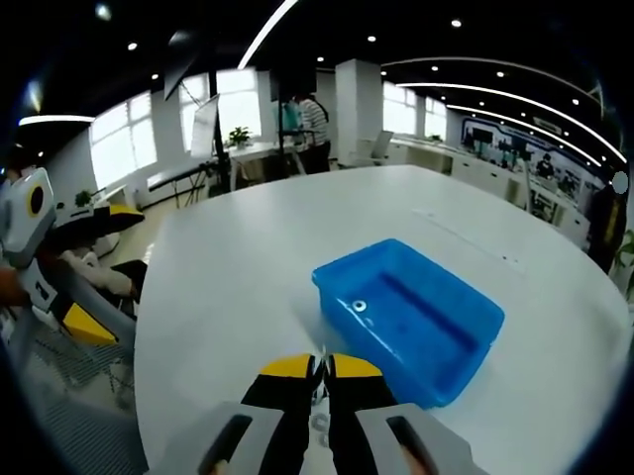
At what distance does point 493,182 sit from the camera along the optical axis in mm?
1630

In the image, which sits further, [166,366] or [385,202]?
[385,202]

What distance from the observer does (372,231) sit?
1.248 feet

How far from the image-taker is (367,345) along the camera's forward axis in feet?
0.520

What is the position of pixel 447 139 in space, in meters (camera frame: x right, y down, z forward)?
(3.992, -3.576, 4.945)

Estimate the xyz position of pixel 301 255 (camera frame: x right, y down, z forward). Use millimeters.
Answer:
(-27, 4, 323)

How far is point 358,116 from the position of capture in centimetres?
328.0

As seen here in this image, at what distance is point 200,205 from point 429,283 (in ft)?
2.060

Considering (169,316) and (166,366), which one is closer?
(166,366)

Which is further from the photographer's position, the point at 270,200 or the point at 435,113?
the point at 435,113

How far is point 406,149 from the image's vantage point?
258.0cm

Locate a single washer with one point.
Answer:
[359, 306]

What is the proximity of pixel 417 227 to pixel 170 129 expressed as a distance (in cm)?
459.1

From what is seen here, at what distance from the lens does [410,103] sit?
167.82 inches

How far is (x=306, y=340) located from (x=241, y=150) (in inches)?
99.00

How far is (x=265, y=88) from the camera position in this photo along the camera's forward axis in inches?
128.10

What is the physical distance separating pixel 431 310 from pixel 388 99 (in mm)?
5701

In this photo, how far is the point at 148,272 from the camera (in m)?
0.293
